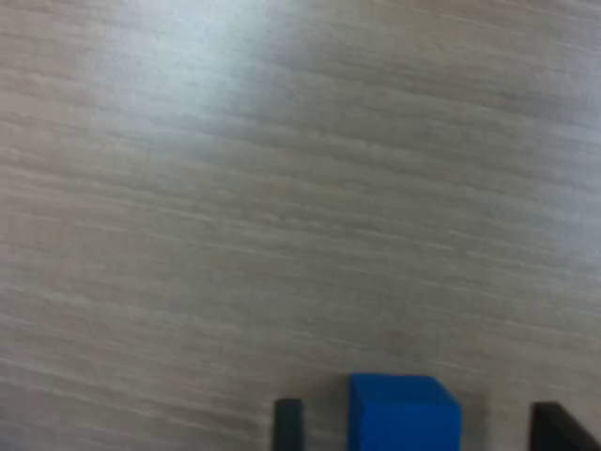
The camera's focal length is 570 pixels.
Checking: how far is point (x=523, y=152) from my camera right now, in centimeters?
17.1
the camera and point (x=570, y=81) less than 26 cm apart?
yes
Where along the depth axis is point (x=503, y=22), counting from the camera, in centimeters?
17.0
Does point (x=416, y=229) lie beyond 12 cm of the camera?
yes
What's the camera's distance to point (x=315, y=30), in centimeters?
16.9
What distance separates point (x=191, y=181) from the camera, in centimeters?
16.8
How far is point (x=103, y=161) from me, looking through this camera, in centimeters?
16.8
